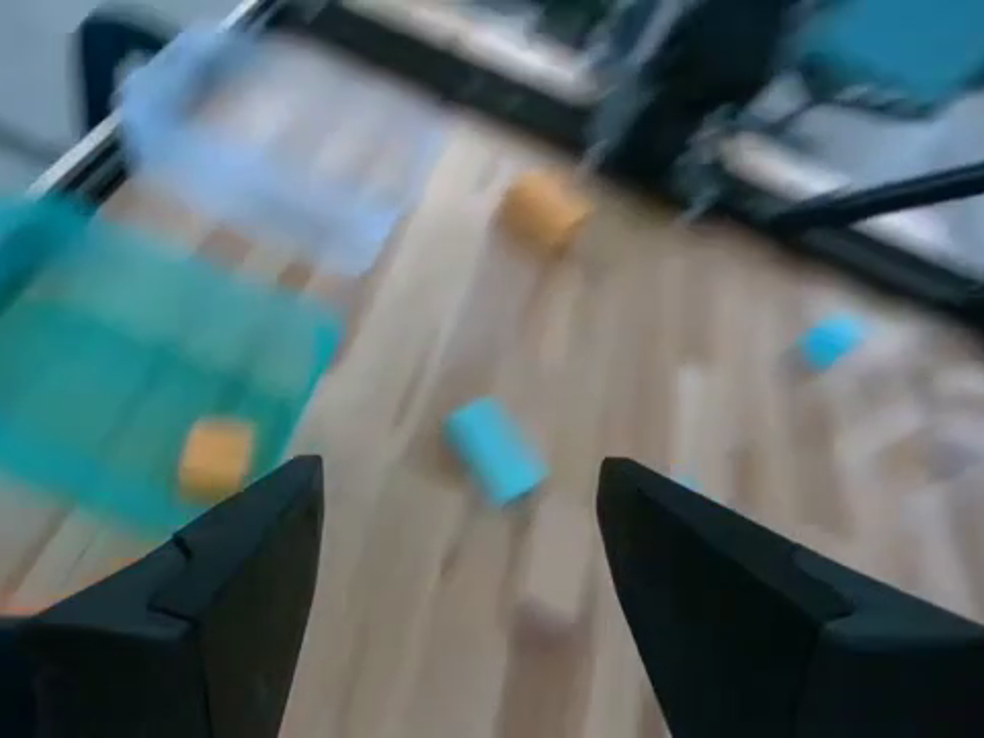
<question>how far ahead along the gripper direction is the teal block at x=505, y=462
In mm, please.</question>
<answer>243 mm.</answer>
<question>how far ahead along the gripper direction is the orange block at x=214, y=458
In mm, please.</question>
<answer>185 mm.</answer>
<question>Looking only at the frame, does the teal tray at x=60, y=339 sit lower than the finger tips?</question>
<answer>No.</answer>
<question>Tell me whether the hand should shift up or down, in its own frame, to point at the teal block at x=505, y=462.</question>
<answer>Down.</answer>
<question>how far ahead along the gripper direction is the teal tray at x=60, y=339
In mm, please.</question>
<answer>249 mm.</answer>
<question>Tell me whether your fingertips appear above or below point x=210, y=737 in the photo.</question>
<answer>Above.</answer>
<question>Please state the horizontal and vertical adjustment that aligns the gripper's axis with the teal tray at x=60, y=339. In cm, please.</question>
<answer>Left: 20.4 cm and down: 4.9 cm.</answer>
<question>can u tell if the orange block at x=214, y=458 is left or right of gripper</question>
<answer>Left.</answer>
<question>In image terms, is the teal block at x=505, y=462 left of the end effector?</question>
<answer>No.</answer>
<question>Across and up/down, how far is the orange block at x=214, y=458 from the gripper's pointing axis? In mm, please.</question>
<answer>Left: 105 mm and down: 89 mm.</answer>
